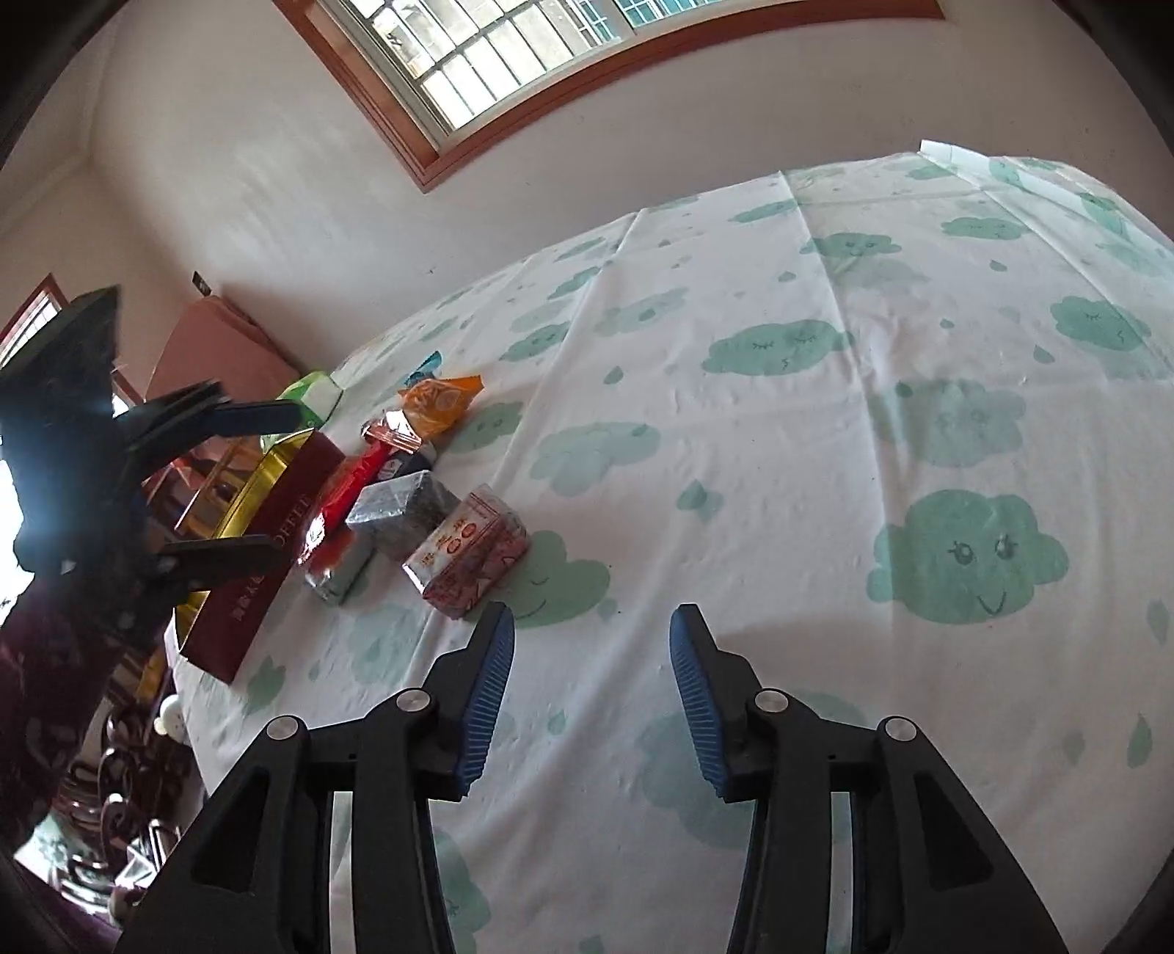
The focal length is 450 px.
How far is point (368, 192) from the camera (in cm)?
116.2
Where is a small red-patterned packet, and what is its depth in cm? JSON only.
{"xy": [483, 538], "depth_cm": 17.1}
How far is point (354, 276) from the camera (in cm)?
149.9
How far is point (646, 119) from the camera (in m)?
0.803
